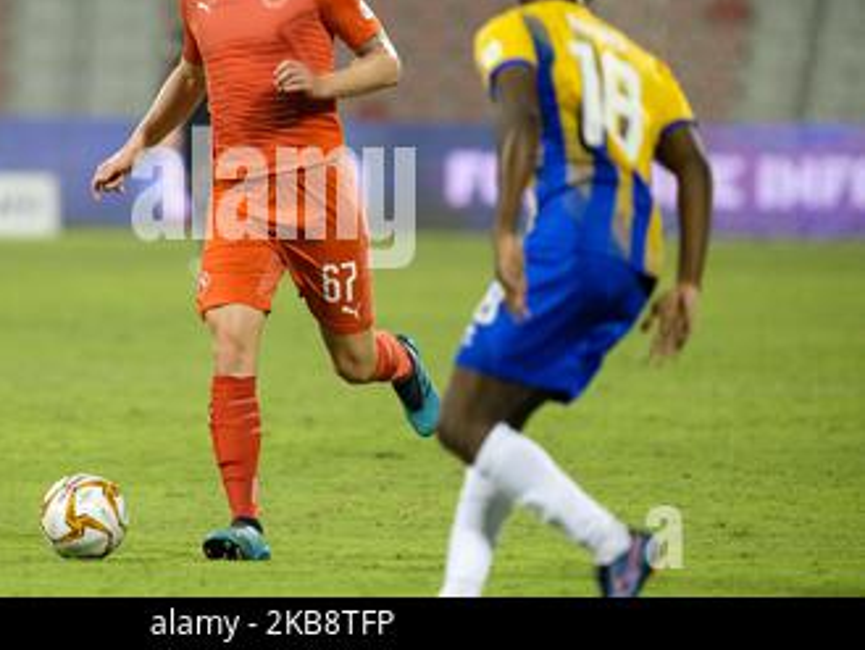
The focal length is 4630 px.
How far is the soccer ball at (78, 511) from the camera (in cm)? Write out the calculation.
Edges: (39, 517), (127, 517)
Real size ≈ 26.0 cm
Apparent size = 127 − 39 = 88 px
Distance = focal length × real size / apparent size = 4630 × 26.0 / 88 = 1368.0 cm
